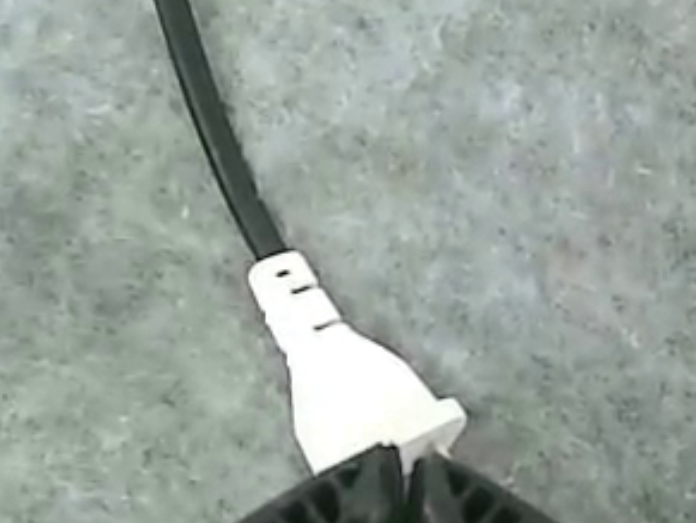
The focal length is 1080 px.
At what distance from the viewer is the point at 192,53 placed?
0.592ft

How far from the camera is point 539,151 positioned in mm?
187

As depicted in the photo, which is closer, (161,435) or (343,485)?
(343,485)

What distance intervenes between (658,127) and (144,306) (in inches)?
3.71

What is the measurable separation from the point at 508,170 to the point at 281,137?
0.128 ft

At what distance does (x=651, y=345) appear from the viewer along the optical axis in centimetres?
17.9

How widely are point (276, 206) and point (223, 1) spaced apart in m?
0.04

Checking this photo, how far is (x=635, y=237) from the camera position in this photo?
7.24 inches

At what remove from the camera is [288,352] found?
0.545ft

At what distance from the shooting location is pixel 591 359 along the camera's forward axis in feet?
0.58

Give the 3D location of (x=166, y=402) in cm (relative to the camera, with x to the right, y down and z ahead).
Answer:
(-2.8, 2.2, 16.8)

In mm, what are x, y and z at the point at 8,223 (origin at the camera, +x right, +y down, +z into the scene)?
(-52, -6, 174)

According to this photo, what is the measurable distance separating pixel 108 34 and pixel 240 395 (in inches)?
2.53

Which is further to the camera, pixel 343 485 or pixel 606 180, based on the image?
pixel 606 180

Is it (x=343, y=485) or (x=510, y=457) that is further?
(x=510, y=457)

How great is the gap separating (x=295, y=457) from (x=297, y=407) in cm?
1.0

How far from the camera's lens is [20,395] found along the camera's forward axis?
167 millimetres

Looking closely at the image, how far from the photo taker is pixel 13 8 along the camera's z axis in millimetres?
185

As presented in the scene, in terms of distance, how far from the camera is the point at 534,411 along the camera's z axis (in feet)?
0.57

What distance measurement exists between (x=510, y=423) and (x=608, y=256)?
34 mm

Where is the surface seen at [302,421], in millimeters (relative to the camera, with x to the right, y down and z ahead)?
(-7, 24, 161)
